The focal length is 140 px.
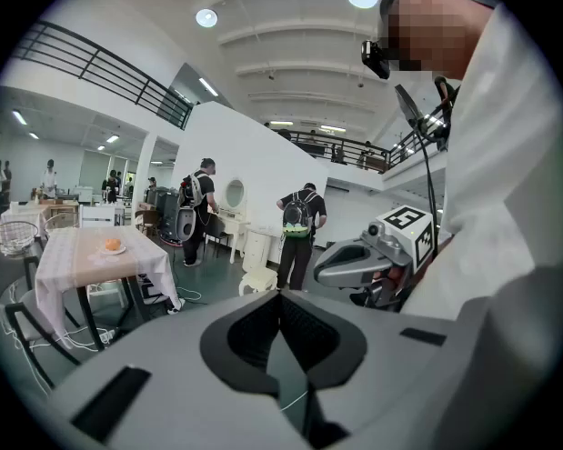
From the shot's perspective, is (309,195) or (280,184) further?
(280,184)

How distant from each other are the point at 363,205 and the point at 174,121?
673.9 cm

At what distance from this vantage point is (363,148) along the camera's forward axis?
153.38 inches

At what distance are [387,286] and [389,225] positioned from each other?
0.095 meters

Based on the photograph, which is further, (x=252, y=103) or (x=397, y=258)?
(x=252, y=103)

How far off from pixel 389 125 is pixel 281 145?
4.393 m

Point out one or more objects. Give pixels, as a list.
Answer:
- small plate (121, 250)

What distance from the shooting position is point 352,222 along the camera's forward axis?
449.7cm

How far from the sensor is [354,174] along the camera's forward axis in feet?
12.044

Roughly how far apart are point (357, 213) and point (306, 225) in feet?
12.341

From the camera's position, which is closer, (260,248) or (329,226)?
(260,248)

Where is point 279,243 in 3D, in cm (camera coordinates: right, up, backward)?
(-3.4, -34.7, -259.7)

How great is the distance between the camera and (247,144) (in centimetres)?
263.4

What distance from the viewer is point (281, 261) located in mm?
1864

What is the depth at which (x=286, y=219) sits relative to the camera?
1603 millimetres

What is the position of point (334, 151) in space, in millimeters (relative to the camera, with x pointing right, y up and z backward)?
(1743, 2429, -4048)

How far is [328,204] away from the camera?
4.624m

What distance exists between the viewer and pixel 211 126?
2.801 m
